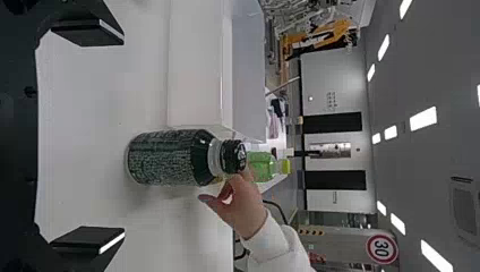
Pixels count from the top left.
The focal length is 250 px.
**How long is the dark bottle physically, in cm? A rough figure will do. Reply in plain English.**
Maybe 14 cm.

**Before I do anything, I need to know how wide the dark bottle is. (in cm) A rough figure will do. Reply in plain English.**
Around 6 cm across.

